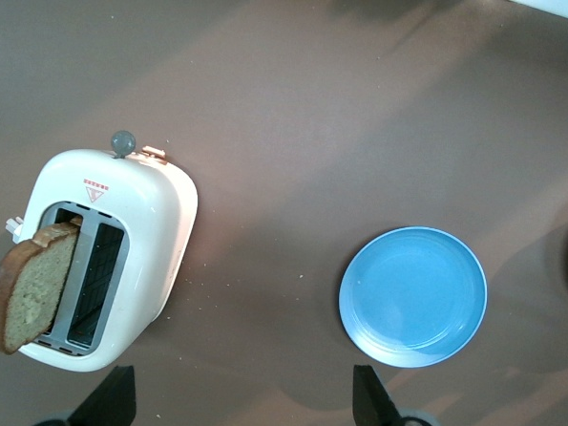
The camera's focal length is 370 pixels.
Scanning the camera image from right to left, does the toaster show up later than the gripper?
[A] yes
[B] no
A

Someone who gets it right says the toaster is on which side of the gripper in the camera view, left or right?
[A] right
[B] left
B

